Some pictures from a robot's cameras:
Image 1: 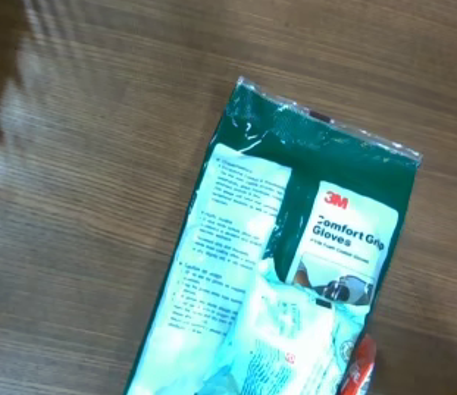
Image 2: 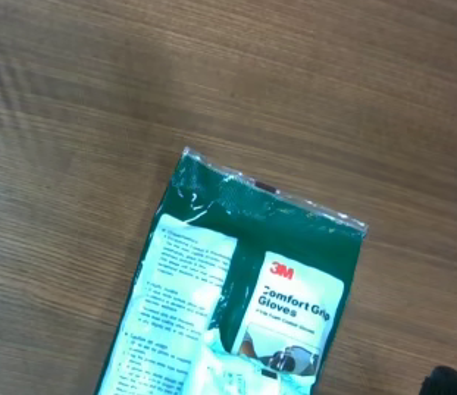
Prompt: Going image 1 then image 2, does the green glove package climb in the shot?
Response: no

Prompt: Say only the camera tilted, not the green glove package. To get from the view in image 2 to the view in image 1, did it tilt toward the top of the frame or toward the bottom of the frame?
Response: toward the bottom of the frame

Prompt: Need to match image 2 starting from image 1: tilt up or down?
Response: up

